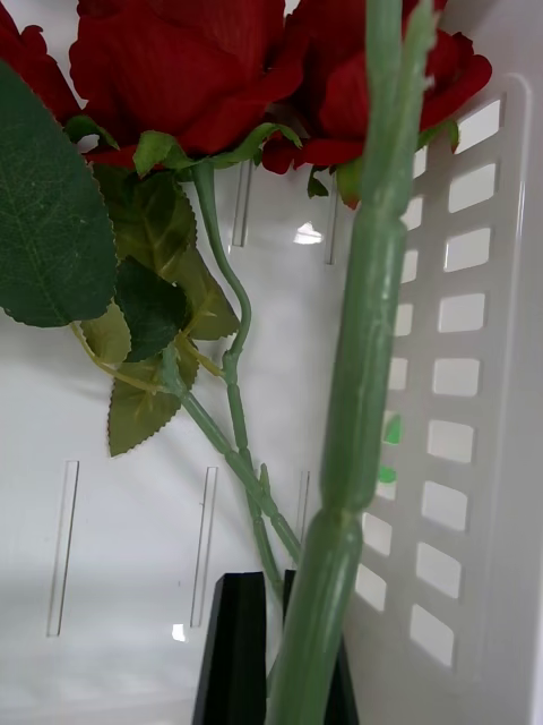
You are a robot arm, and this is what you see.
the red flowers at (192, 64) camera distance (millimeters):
121
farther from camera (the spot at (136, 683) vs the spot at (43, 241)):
spot at (136, 683)
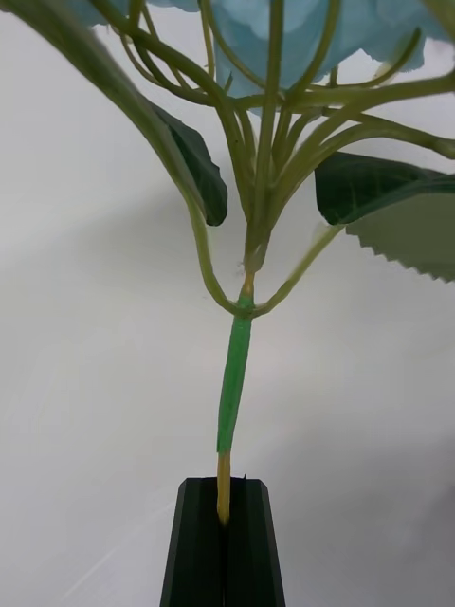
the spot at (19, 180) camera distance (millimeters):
194
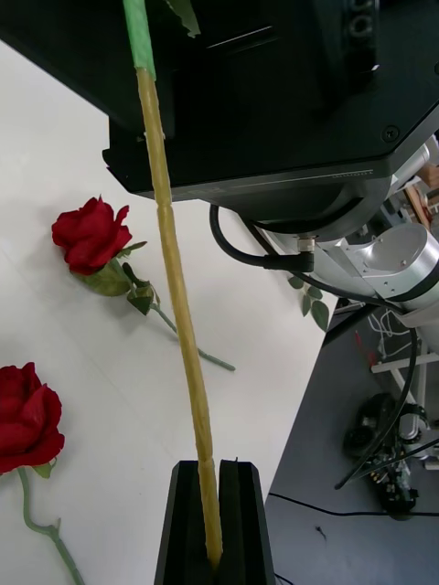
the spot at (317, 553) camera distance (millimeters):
1663
